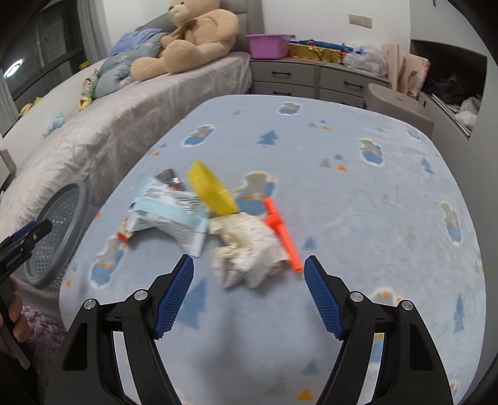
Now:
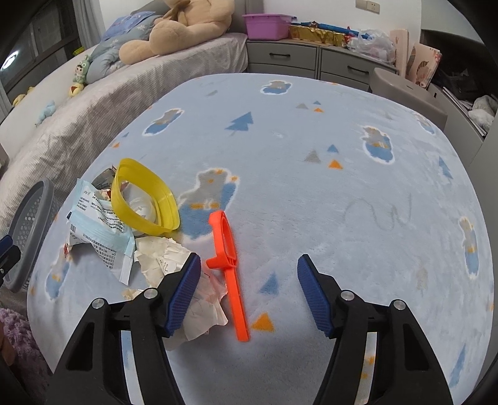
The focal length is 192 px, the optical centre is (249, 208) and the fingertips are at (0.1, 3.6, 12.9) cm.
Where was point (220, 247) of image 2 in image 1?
[273, 221]
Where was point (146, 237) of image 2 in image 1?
[216, 217]
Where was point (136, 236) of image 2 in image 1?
[208, 217]
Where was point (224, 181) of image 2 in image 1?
[265, 180]
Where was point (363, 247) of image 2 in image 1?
[366, 219]
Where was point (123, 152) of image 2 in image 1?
[168, 159]
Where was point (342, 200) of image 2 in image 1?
[349, 191]
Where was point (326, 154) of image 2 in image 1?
[334, 161]
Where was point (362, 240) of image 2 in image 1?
[365, 215]
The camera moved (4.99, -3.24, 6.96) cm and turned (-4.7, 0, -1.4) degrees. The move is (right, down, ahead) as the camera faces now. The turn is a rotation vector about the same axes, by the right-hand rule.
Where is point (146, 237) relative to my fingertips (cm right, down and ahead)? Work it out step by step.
Match in image 1: (216, 217)
Lens distortion: too large to triangulate
Depth ≈ 14.0 cm
Right of the camera ≈ -8.5 cm
Down from the camera ≈ 2.4 cm
Offset = (right, down, depth) − fingertips = (-8.5, 2.4, 14.0) − (0.1, 3.6, 12.9) = (-8.6, -1.2, 1.1) cm
Is that point where the fingertips would close? no
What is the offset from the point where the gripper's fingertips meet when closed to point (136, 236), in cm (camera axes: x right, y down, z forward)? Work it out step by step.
Match in image 1: (208, 217)
Lens distortion: too large to triangulate
Depth ≈ 14.3 cm
Right of the camera ≈ -9.7 cm
Down from the camera ≈ 2.4 cm
Offset = (right, down, depth) − fingertips = (-9.7, 2.4, 14.3) − (0.1, 3.6, 12.9) = (-9.8, -1.2, 1.4) cm
Is that point where the fingertips would close? no
